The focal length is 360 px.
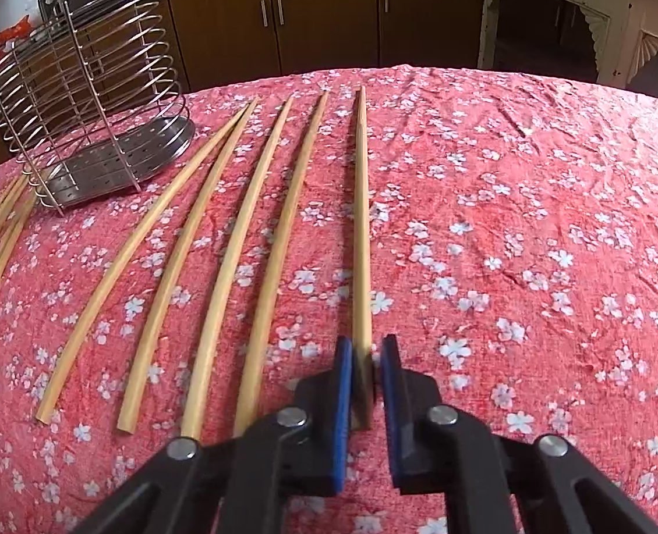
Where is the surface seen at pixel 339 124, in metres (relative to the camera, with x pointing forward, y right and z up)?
(0.238, 0.006, 0.100)

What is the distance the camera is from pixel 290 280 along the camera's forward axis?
0.15m

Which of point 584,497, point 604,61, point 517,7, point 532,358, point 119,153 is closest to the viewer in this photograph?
point 584,497

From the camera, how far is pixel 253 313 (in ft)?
0.48

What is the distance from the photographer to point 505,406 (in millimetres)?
109

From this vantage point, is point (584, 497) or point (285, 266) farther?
point (285, 266)

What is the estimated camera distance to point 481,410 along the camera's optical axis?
109 millimetres

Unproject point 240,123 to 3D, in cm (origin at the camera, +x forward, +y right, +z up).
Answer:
(24.4, -6.7, 10.5)

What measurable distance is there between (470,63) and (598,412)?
148.0cm

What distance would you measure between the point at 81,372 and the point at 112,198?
131 mm

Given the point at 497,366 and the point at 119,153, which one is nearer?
the point at 497,366

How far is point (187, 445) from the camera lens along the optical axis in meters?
0.07

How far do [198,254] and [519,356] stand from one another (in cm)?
15.1

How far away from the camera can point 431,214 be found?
17.3 centimetres

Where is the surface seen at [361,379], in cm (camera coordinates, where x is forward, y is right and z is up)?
(11.9, 1.1, -3.9)

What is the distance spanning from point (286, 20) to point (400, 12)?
41.3 cm

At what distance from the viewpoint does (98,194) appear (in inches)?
8.22

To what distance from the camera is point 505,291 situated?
0.457 feet

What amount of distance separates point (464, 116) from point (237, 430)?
251 millimetres

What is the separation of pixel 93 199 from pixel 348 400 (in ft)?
0.77

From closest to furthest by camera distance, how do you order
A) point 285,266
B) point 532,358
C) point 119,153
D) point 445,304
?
1. point 532,358
2. point 445,304
3. point 285,266
4. point 119,153

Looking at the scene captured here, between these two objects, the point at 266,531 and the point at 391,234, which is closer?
the point at 266,531

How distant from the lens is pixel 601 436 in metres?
0.09
